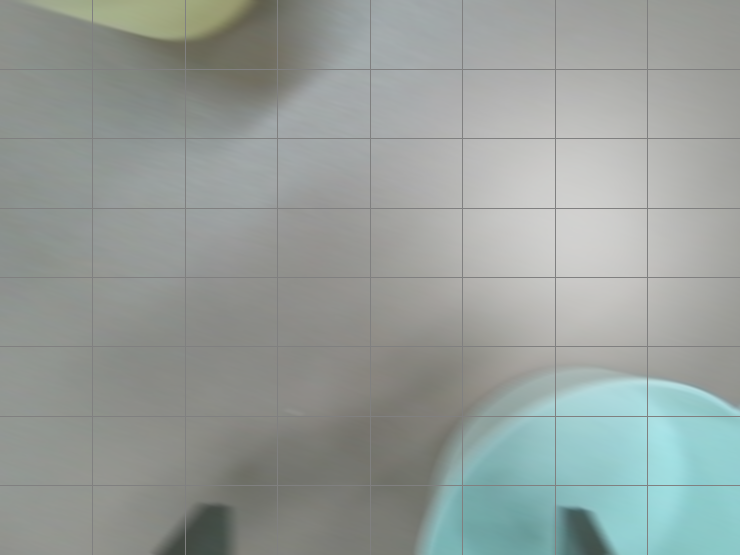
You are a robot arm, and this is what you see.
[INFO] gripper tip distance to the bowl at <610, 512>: 9.3 cm
